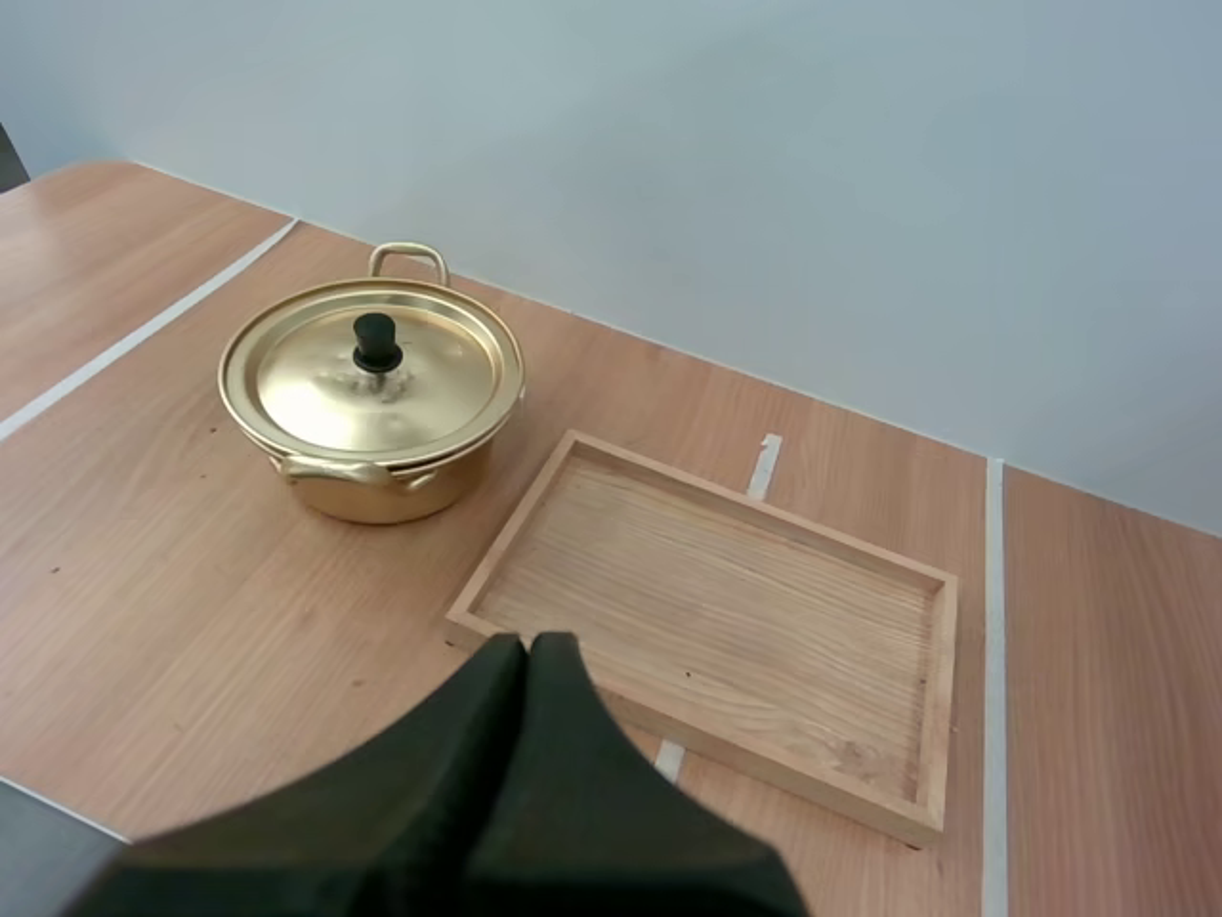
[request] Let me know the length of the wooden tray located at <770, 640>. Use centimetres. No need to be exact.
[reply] 26 cm.
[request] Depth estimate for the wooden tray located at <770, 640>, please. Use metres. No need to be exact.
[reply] 0.41 m.
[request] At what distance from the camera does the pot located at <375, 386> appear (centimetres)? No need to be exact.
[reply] 41 cm.
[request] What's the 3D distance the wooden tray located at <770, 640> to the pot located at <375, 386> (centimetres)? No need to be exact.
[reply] 26 cm.
